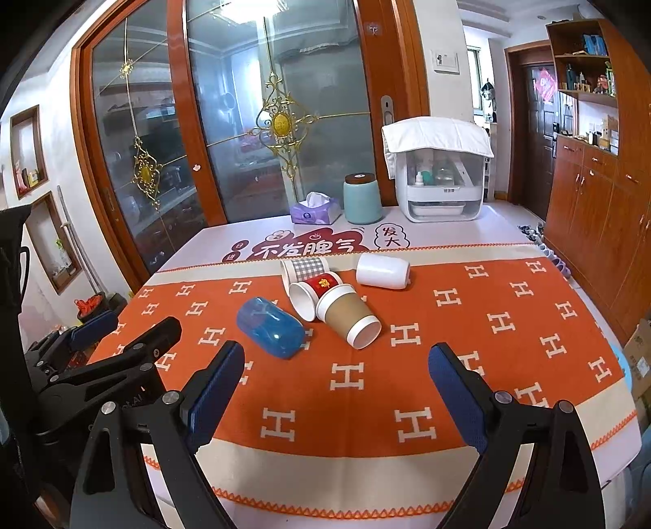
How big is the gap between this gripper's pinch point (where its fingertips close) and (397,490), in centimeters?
21.8

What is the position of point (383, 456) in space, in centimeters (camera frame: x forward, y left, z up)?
(23.6, -5.5, -20.7)

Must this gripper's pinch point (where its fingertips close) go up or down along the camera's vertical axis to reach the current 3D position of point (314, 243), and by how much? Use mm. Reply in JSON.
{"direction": "up", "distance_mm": 136}

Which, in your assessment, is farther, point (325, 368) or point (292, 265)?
point (292, 265)

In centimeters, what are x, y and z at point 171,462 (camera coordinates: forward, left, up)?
(4.4, 4.6, -5.0)

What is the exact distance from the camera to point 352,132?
0.737m

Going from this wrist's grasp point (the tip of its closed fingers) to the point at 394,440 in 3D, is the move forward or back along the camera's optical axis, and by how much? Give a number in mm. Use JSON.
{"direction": "forward", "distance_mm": 121}

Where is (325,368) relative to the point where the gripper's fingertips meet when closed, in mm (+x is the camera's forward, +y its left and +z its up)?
(225, 17, -95)

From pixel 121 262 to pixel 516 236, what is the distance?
1.839 meters

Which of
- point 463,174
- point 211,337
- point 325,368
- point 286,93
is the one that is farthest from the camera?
point 286,93

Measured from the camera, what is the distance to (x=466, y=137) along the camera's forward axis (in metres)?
0.531

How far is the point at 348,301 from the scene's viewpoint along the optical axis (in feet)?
1.227

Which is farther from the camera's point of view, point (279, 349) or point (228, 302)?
point (228, 302)

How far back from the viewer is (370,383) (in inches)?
12.76

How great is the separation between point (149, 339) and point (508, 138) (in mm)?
3839

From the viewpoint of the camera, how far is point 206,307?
0.505 metres

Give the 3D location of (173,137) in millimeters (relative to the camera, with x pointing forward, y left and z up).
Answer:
(781, 709, 621)

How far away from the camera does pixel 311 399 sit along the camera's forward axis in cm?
31.4

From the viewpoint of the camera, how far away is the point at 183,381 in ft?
1.138

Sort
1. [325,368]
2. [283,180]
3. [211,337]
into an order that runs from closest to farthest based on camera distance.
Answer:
[325,368] < [211,337] < [283,180]

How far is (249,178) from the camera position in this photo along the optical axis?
2.792ft

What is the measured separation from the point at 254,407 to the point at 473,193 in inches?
29.21

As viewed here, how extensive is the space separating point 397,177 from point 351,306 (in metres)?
0.503

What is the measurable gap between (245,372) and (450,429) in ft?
1.012

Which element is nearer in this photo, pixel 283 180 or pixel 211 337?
pixel 211 337

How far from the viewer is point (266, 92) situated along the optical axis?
651mm

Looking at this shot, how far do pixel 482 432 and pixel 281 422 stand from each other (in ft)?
0.958
